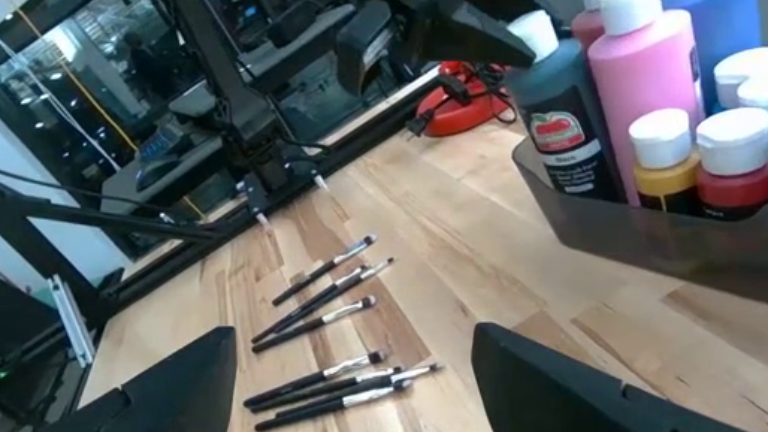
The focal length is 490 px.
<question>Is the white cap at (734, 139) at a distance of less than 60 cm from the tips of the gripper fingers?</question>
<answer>yes</answer>
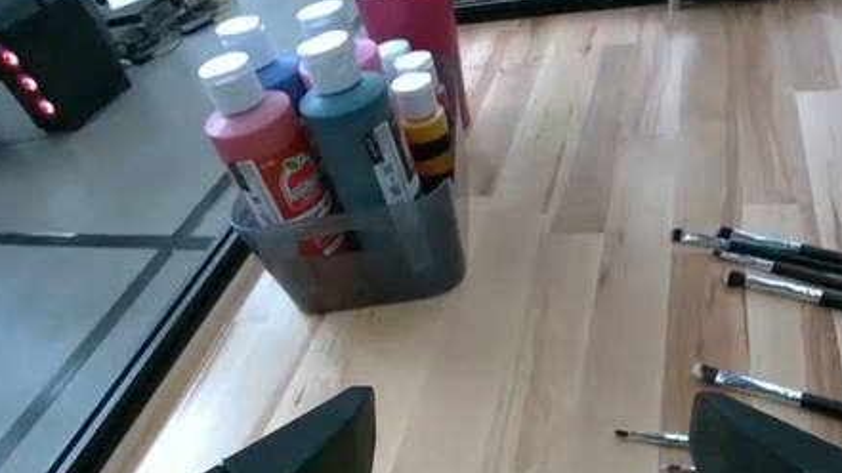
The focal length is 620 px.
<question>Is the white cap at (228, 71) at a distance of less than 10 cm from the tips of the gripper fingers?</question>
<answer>no</answer>
